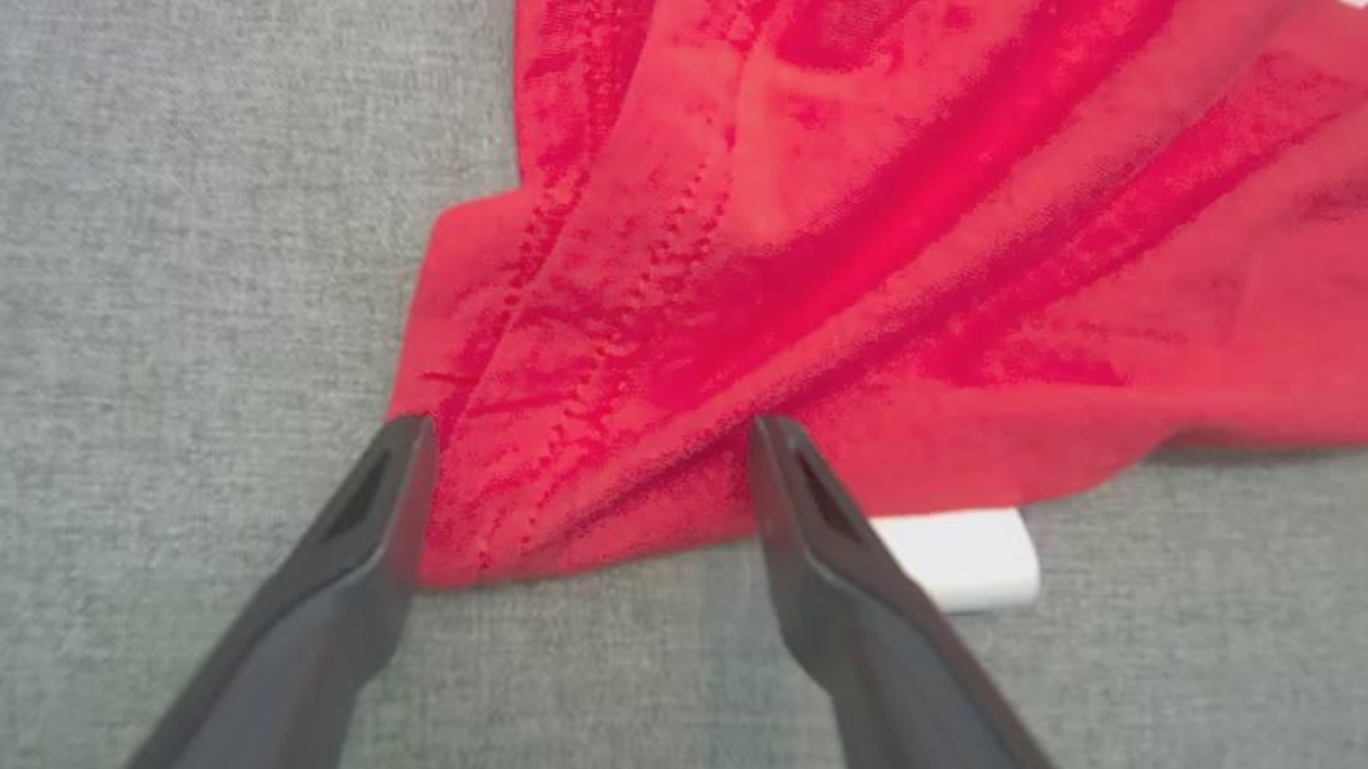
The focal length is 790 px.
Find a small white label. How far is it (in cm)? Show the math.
Pixel: (964, 560)
Endpoints: (952, 511), (961, 613)
Size in the image = √((961 - 952)² + (613 - 511)²) = 102 px
Physical size ≈ 1.4 cm
Distance = focal length · physical size / size in the image = 790 · 1.4 / 102 = 10.8 cm
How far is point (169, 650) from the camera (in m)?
0.091
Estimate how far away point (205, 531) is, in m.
0.095
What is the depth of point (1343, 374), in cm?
12.3
